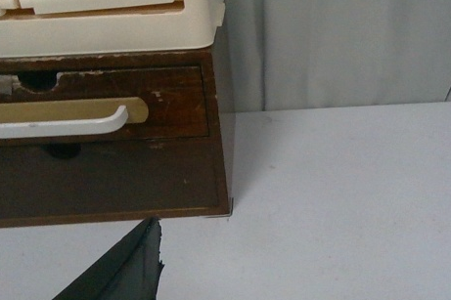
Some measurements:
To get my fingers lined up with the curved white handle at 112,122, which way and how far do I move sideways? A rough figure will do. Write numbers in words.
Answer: left by one hundred sixty-four millimetres
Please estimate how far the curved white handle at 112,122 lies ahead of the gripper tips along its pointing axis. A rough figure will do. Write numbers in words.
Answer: two hundred fifty-seven millimetres
